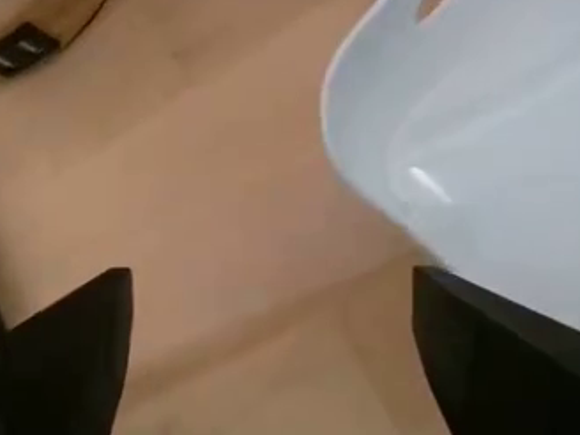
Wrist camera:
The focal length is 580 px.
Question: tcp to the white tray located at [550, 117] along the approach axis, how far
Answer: 0.070 meters

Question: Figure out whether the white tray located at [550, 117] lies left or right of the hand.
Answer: right

